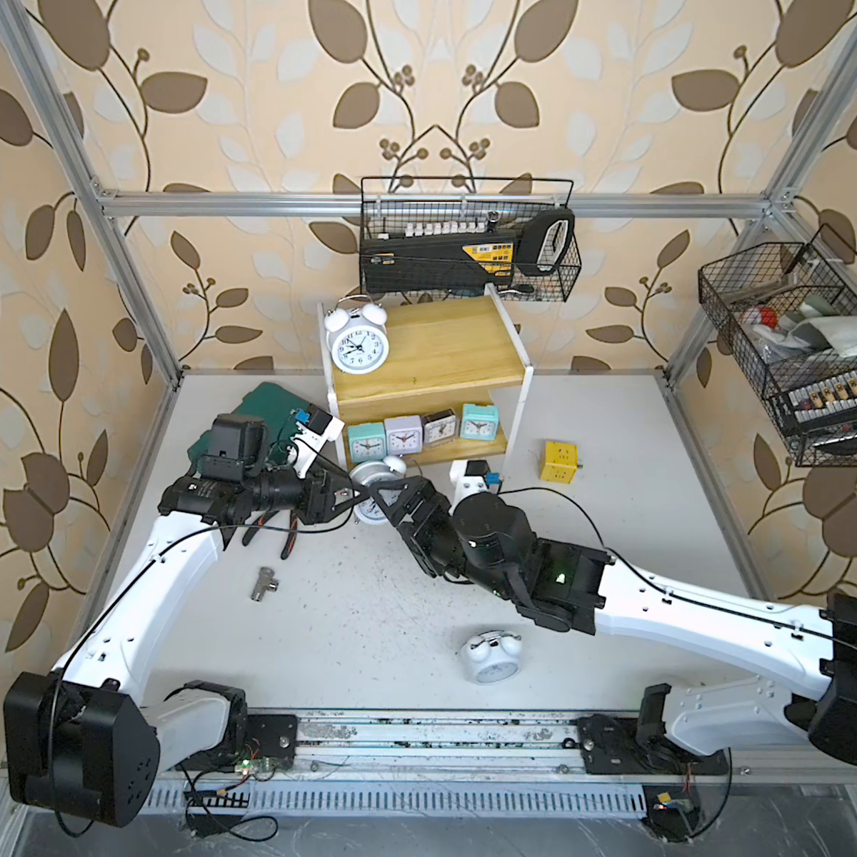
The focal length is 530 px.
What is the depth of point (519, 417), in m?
0.819
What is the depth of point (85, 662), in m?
0.422
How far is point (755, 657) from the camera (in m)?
0.439
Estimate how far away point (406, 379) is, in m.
0.763
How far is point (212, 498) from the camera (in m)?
0.561
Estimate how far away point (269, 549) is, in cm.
95.1
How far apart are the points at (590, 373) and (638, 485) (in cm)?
33.0
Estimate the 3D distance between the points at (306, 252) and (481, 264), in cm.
36.4
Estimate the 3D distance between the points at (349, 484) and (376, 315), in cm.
23.0
